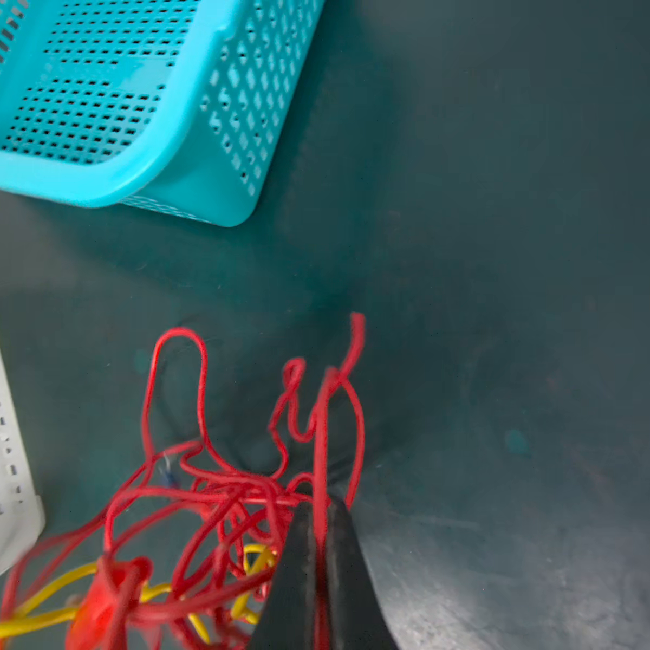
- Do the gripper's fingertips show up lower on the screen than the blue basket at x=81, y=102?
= yes
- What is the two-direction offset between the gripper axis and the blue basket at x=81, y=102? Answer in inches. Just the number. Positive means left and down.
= 7.9, -4.0
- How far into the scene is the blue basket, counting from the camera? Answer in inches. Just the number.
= 12.0
